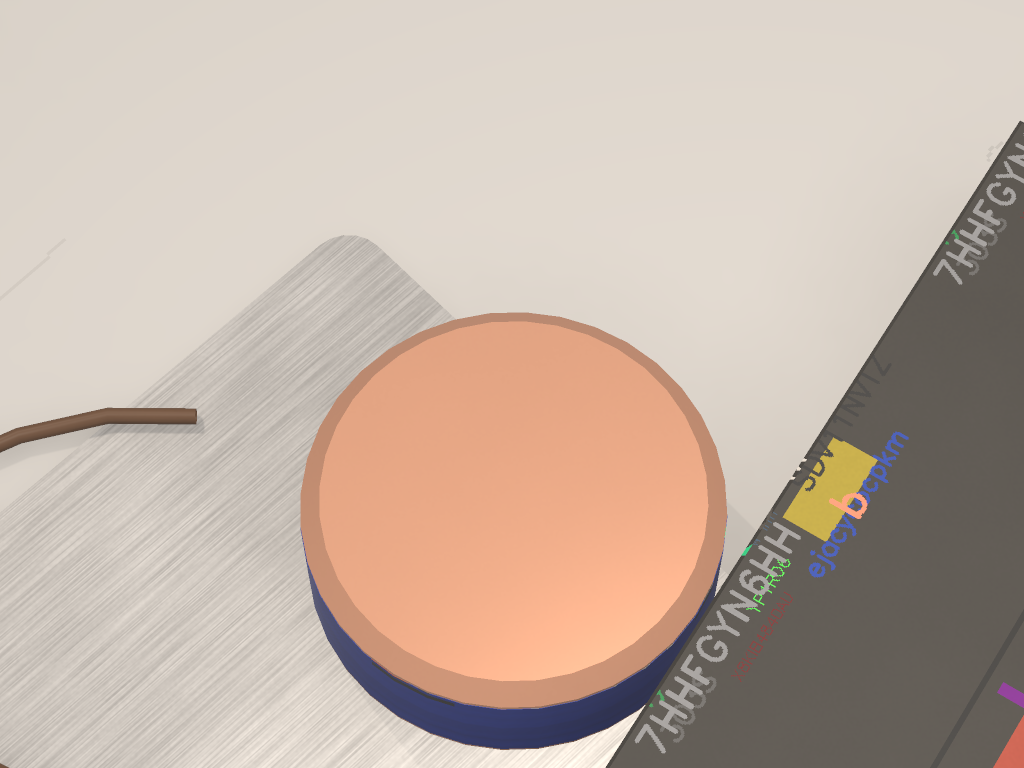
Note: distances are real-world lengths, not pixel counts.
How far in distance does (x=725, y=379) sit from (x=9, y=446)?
0.503ft

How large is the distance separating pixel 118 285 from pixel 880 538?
0.177m

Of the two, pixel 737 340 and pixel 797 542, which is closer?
pixel 797 542

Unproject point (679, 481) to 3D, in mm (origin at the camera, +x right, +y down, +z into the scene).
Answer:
(33, 19, 570)

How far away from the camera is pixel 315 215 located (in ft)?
2.085

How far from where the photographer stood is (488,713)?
55.9cm

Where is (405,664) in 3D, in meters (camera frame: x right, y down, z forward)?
(-0.021, 0.054, 0.556)

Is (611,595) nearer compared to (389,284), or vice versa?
(611,595)

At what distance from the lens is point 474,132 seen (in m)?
0.644

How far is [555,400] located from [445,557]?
4.0 centimetres

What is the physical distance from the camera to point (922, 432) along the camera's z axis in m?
0.578

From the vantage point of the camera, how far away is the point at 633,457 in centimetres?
57.2

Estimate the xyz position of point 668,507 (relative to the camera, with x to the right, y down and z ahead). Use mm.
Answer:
(31, 24, 568)

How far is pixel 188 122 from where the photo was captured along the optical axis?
2.117 ft

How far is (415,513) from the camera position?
0.567 m

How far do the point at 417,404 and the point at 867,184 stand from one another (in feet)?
0.412

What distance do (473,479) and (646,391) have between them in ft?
0.130

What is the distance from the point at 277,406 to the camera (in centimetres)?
61.5

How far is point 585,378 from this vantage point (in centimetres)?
57.9

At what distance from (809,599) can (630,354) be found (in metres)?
0.062
